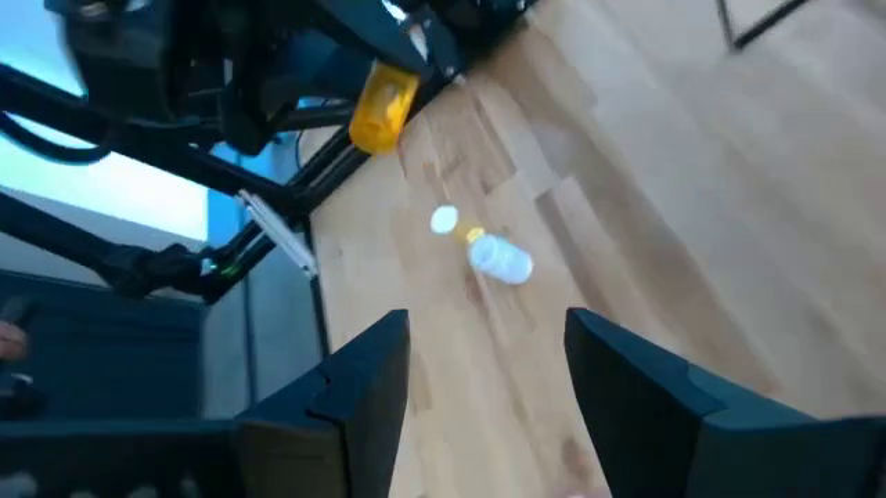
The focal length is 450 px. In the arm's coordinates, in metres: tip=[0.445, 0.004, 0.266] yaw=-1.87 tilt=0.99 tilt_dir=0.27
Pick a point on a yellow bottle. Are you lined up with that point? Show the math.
Yellow bottle: at (392, 85)
Going straight down, the gripper lands at: (724, 404)
Offset right in the image ≈ -0.066 m
Offset up in the image ≈ 0.130 m
Image right, in the arm's axes = (cos(yaw), sin(yaw)) = (cos(-1.87), sin(-1.87)) = (-0.295, -0.956)
Image up, in the arm's axes = (-sin(yaw), cos(yaw)) = (0.956, -0.295)
Move = offset right · image right + offset up · image up = -0.066 · (-0.295, -0.956) + 0.130 · (0.956, -0.295) = (0.144, 0.025) m
New position = tip + move = (0.445, 0.004) + (0.144, 0.025) = (0.589, 0.029) m
Length of the move = √(0.144² + 0.025²) = 0.146 m
Lined up (within 0.02 m)? 0.146 ≥ 0.02, so no
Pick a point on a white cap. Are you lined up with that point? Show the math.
White cap: at (445, 219)
Going straight down, the gripper lands at: (724, 404)
Offset right in the image ≈ -0.185 m
Offset up in the image ≈ 0.171 m
Image right, in the arm's axes = (cos(yaw), sin(yaw)) = (cos(-1.87), sin(-1.87)) = (-0.295, -0.956)
Image up, in the arm's axes = (-sin(yaw), cos(yaw)) = (0.956, -0.295)
Move = offset right · image right + offset up · image up = -0.185 · (-0.295, -0.956) + 0.171 · (0.956, -0.295) = (0.218, 0.126) m
New position = tip + move = (0.445, 0.004) + (0.218, 0.126) = (0.663, 0.130) m
Length of the move = √(0.218² + 0.126²) = 0.252 m
Lined up (within 0.02 m)? 0.252 ≥ 0.02, so no
